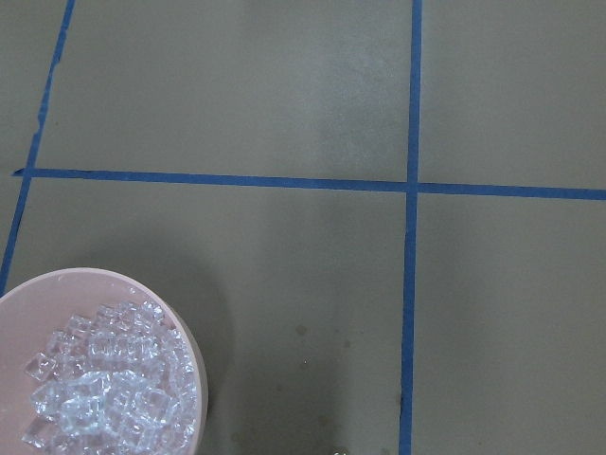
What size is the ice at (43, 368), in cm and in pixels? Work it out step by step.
Physical size: about 2.1 cm
Edges: (31, 361), (52, 373)
Size in the image = sqrt((52 - 31)^2 + (373 - 361)^2) = 24 px
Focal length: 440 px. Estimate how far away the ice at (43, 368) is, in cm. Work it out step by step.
Distance = focal length * physical size / size in the image = 440 * 2.1 / 24 = 38.5 cm
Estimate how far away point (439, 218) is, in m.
0.413
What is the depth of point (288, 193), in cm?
43.5
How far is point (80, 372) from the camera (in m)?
0.376
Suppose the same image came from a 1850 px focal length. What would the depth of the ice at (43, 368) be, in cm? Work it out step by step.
Distance = focal length * physical size / size in the image = 1850 * 2.1 / 24 = 161.9 cm
